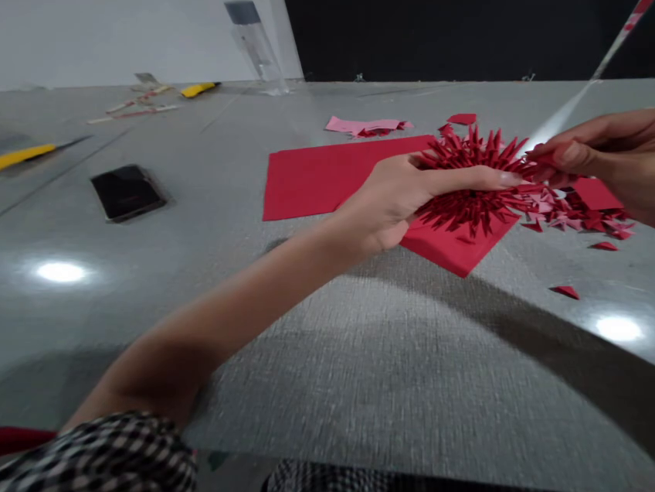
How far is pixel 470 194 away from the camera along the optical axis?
0.140 metres

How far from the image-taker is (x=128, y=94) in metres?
0.772

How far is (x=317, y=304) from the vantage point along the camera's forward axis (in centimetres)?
27.6

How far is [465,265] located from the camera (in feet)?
0.847

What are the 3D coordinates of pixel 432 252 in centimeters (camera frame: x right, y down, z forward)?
(12.8, 1.0, 27.8)

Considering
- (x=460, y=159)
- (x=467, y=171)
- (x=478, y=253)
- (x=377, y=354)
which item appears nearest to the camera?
(x=467, y=171)

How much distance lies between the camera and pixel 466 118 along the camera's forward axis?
1.402ft

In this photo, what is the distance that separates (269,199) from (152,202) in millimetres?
179

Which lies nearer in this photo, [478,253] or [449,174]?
[449,174]

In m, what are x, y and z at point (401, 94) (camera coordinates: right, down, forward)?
(0.176, -0.488, 0.537)

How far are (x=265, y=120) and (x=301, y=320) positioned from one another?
0.557m

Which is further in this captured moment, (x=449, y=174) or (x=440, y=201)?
(x=440, y=201)

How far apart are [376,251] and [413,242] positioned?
15.3 centimetres

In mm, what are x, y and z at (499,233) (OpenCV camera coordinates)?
(218, -20, 270)

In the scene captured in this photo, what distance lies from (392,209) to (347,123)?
1.529 feet

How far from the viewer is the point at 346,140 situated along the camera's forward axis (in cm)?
46.4

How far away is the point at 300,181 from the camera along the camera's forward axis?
411 mm

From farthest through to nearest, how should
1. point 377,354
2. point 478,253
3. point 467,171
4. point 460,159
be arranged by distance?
point 478,253
point 377,354
point 460,159
point 467,171

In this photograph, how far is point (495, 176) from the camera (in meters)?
0.122

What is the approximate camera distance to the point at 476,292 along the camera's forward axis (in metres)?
0.238

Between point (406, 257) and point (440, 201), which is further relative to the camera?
point (406, 257)

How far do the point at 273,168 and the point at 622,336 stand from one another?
1.783ft

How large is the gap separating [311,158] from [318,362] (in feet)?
1.339
